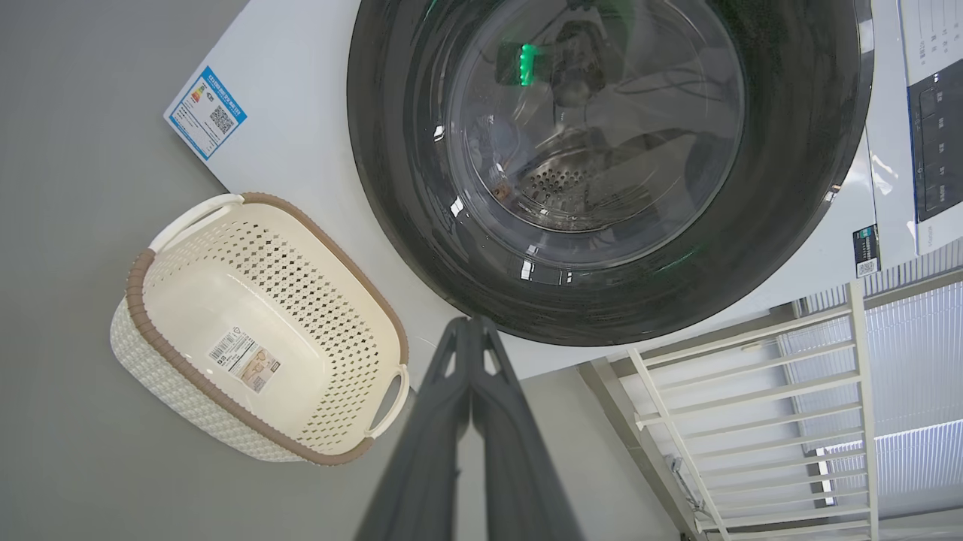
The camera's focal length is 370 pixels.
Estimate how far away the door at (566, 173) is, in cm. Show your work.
Actual size ≈ 44.2 cm
Opposite edges: (359, 173), (846, 173)
Size in pixels = 846 - 359 = 487 px
Depth = focal length · actual size / size in pixels = 370 · 44.2 / 487 = 33.6 cm
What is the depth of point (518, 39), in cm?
34.2
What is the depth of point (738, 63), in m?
0.298
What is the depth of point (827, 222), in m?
0.345
